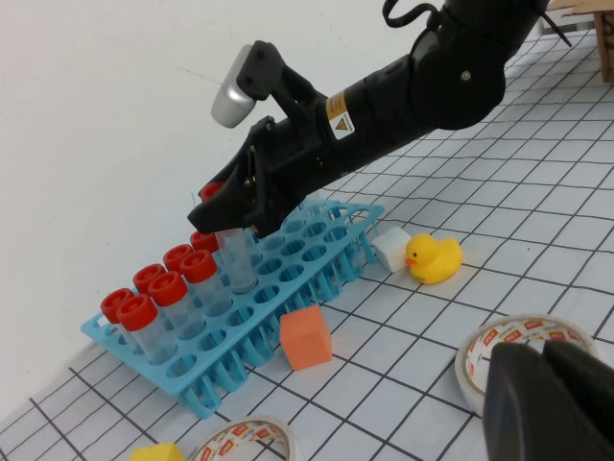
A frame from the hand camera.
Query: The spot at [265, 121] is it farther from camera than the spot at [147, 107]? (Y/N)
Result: N
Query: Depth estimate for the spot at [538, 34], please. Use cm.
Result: 121.3
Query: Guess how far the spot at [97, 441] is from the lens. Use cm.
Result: 50.7
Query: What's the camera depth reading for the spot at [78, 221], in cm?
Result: 62.0
